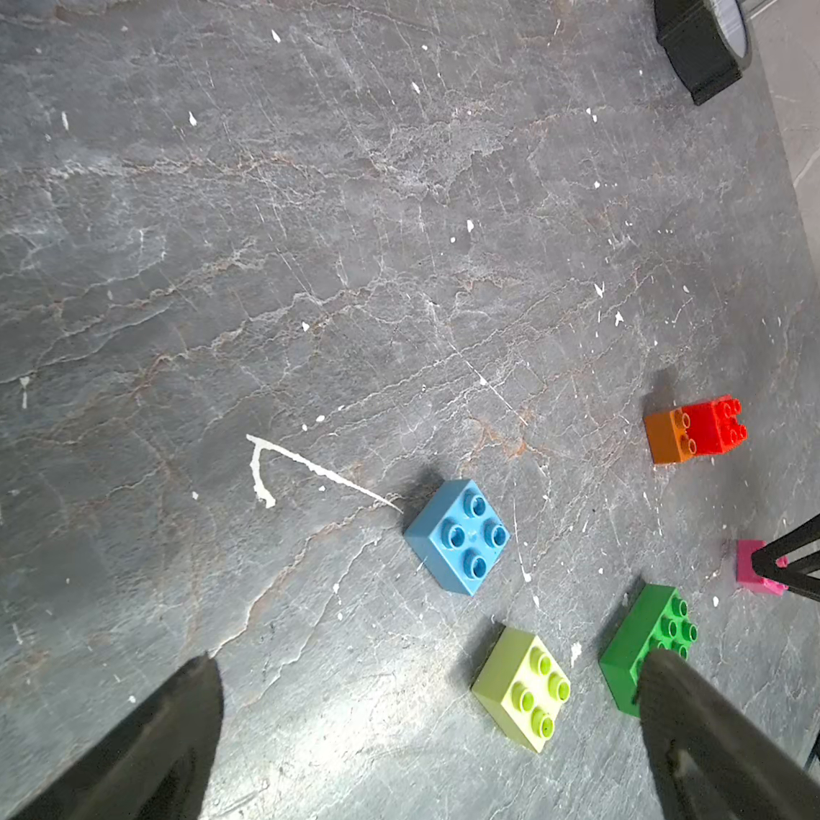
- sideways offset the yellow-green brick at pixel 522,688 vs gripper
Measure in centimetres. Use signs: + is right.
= 3.8
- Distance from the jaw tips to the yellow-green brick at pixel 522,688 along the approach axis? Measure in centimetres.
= 6.8
